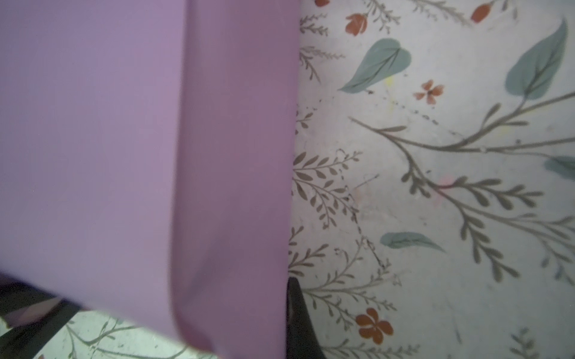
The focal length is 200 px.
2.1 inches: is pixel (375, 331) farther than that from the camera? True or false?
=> True.
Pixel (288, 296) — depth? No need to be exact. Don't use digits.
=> Three inches.
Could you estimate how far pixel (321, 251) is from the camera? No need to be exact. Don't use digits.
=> Four inches.
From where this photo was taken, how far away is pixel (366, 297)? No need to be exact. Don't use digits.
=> Four inches.
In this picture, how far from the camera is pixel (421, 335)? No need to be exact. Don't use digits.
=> Three inches.
